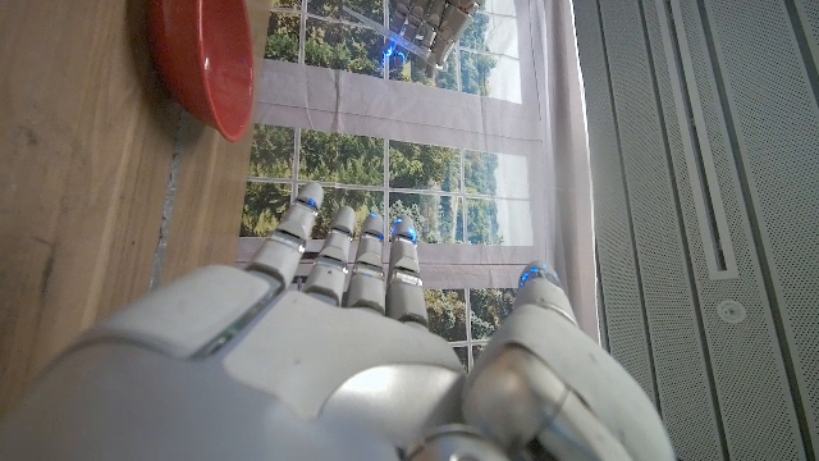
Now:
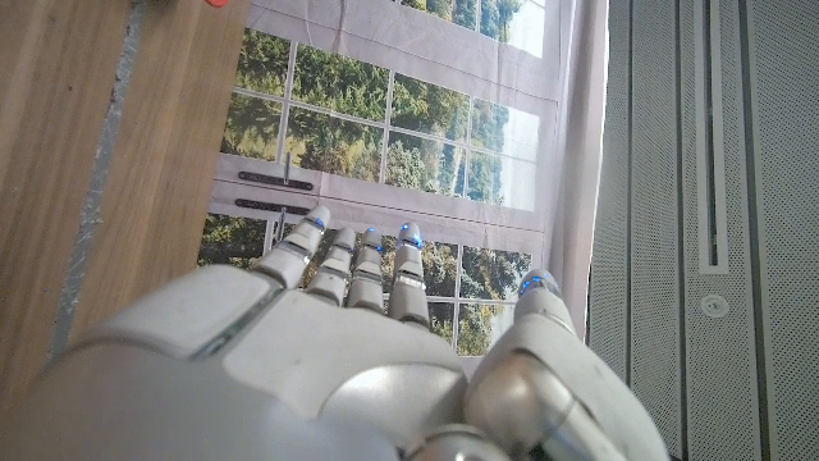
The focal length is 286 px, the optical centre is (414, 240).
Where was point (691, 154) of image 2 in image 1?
[682, 163]
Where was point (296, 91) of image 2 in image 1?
[302, 171]
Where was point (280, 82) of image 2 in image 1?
[288, 165]
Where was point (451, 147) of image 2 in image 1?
[447, 198]
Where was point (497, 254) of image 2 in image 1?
[503, 292]
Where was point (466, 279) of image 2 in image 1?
[476, 321]
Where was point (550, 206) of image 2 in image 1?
[549, 239]
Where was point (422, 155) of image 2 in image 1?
[422, 210]
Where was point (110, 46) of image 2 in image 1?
[159, 195]
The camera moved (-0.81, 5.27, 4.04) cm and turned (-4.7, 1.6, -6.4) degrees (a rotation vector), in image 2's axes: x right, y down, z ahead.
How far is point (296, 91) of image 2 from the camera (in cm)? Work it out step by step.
Same point in image 1: (302, 171)
Lens distortion: small, but non-square pixels can throw off triangulation
Depth by eye ~ 55.1 cm
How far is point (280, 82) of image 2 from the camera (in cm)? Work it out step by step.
Same point in image 1: (288, 165)
Lens distortion: small, but non-square pixels can throw off triangulation
Depth by eye ~ 54.3 cm
